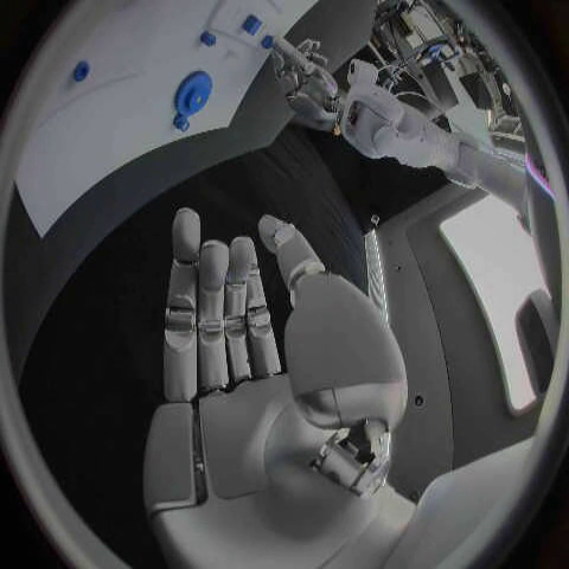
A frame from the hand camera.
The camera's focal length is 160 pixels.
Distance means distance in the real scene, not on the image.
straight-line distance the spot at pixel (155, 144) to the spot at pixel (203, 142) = 141 millimetres
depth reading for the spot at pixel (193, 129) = 210 millimetres
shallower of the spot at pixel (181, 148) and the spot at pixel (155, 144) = the spot at pixel (155, 144)
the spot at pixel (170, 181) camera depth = 271 millimetres
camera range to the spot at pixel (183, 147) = 230 millimetres
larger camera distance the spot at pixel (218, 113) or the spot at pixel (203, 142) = the spot at pixel (203, 142)
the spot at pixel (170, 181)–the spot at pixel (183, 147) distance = 75 millimetres
